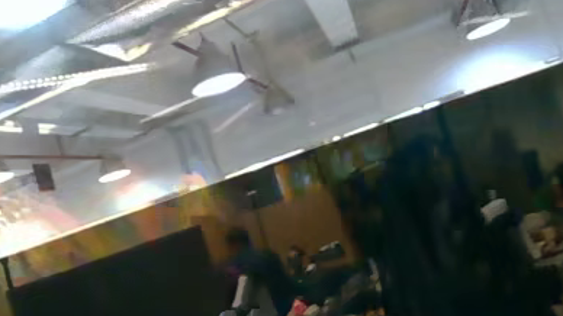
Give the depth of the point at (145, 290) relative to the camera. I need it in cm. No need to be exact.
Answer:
Roughly 66 cm from the viewpoint.
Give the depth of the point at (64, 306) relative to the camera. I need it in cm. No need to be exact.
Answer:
Roughly 68 cm from the viewpoint.
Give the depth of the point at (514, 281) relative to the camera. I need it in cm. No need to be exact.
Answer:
Roughly 55 cm from the viewpoint.
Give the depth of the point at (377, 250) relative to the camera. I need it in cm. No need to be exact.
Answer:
Roughly 58 cm from the viewpoint.
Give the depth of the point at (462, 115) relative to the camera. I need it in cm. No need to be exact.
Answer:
Roughly 55 cm from the viewpoint.
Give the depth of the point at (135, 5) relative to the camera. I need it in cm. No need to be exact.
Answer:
Roughly 80 cm from the viewpoint.
